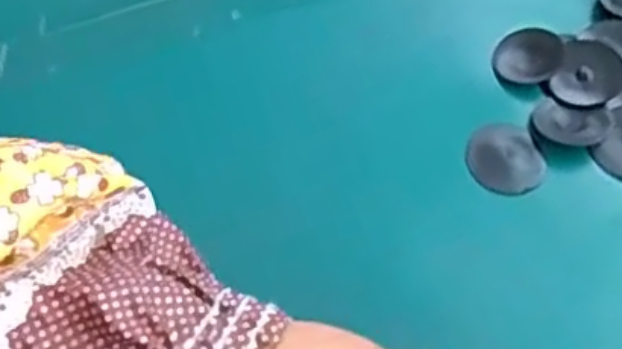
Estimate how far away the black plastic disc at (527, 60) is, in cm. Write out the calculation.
Edge pixels: (491, 56), (564, 55)
True size ≈ 2.9 cm
Apparent size = √((564 - 491)² + (56 - 55)²) = 73 px
Focal length ≈ 880 px
Distance = focal length × true size / apparent size = 880 × 2.9 / 73 = 35.0 cm
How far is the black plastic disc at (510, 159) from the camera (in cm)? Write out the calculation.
Edge pixels: (465, 160), (544, 161)
True size ≈ 2.9 cm
Apparent size = √((544 - 465)² + (161 - 160)²) = 79 px
Distance = focal length × true size / apparent size = 880 × 2.9 / 79 = 32.3 cm
